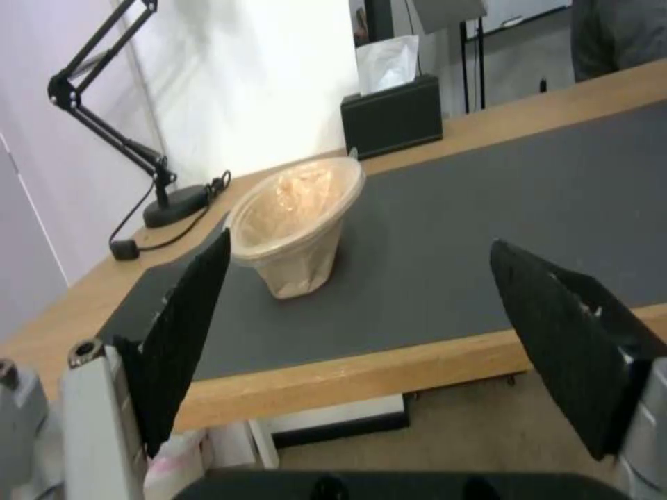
the surface at column 66, row 169 → the surface at column 399, row 51 length: 34.6in.
greater camera distance (the surface at column 180, row 111, the surface at column 296, row 269): The surface at column 180, row 111.
line length the surface at column 296, row 269 to the surface at column 180, row 111: 27.8in.
distance the surface at column 546, row 149 to the surface at column 569, row 460: 31.6in.
measured depth of the surface at column 546, row 149: 19.6in.
the surface at column 66, row 169 vs the surface at column 399, row 51 closest: The surface at column 399, row 51.
depth of the surface at column 569, row 460: 37.5in.
distance from camera to the surface at column 331, row 439: 48.0in.
